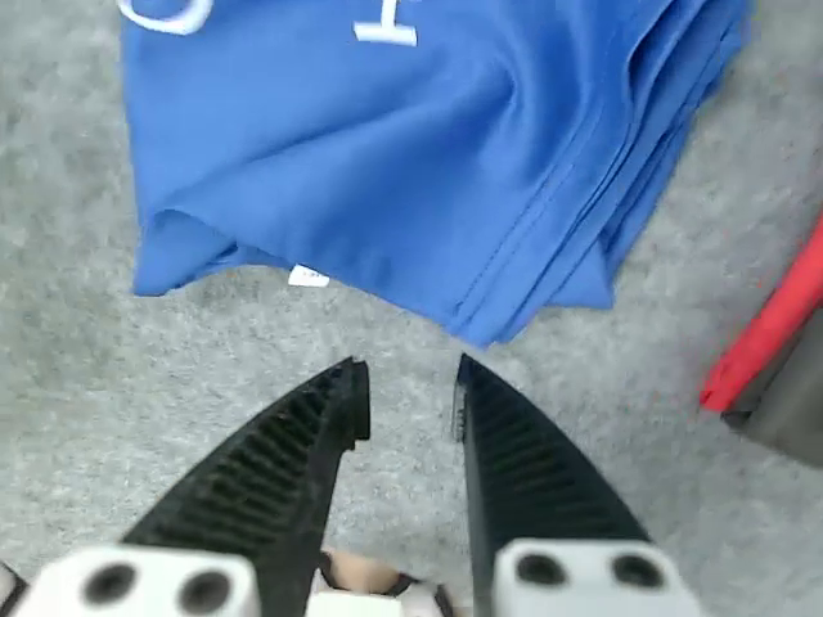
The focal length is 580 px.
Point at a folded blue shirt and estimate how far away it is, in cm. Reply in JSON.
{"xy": [387, 167], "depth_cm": 18.5}
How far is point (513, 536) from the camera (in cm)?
8.3
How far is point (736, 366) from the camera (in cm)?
22.1
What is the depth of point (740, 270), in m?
0.213
